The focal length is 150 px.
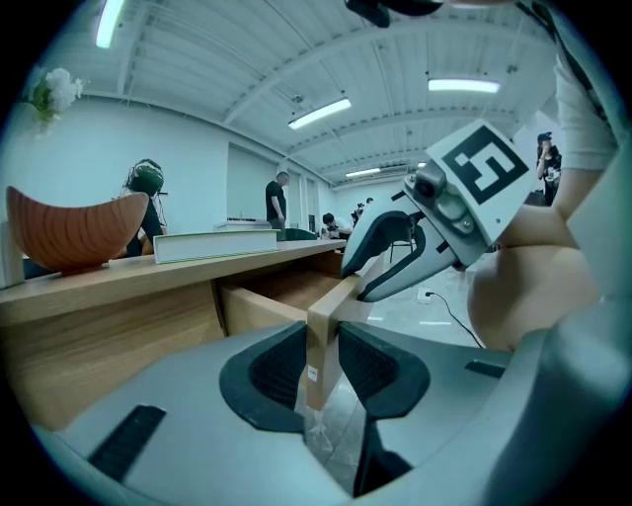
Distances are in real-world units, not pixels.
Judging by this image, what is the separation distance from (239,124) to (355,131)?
239.2 centimetres

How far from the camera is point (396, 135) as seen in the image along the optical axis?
2900 mm

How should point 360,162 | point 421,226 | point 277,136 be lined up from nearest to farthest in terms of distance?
point 421,226 < point 277,136 < point 360,162

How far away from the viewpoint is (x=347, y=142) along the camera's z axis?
336.0 centimetres

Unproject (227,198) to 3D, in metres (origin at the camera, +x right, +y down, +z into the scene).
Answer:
(-1.771, -1.033, 2.533)

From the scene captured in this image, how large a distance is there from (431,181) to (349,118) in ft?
11.80

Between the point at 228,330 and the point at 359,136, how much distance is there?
4.28 metres

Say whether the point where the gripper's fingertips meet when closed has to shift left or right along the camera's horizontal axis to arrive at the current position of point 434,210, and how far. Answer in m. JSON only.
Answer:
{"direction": "right", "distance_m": 0.100}

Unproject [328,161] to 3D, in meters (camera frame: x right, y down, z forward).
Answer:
(0.300, -2.910, 4.389)

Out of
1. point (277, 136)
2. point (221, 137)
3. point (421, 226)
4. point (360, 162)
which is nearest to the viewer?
point (421, 226)

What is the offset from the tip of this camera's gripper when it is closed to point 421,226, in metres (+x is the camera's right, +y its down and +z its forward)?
(0.090, -0.077, 0.016)

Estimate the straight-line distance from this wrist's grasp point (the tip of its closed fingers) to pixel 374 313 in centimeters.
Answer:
85.3

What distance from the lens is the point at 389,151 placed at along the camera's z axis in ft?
12.04

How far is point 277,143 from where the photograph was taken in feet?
10.41

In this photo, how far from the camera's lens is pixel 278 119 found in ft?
7.67

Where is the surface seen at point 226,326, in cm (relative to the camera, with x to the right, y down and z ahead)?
(-12.2, 9.9, 16.5)

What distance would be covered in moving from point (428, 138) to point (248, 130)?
431.5 cm

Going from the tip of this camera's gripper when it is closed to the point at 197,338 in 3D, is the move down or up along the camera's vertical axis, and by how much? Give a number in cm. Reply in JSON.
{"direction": "down", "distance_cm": 4.8}

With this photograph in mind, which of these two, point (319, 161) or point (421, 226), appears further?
point (319, 161)

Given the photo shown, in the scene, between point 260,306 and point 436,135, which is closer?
point 260,306

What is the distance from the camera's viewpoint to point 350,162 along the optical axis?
14.385ft

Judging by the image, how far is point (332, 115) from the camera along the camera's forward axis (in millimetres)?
2348

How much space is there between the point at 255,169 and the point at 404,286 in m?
3.83

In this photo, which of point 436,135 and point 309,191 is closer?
point 436,135

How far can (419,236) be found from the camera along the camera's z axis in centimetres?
13.3

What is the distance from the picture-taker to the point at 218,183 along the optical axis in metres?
2.25

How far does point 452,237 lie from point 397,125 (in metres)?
3.69
